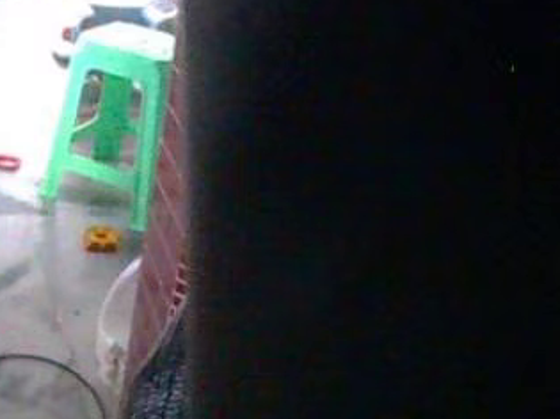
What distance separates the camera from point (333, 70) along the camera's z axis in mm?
51

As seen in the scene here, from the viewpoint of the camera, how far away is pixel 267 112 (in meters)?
0.052

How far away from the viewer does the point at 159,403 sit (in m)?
0.071

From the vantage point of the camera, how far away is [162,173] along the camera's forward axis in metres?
0.831

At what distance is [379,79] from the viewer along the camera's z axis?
5.2 cm

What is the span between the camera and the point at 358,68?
51 mm

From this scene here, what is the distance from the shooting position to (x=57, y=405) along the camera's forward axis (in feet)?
3.811

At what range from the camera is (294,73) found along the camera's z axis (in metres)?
0.051

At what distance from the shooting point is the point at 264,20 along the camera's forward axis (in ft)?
0.164
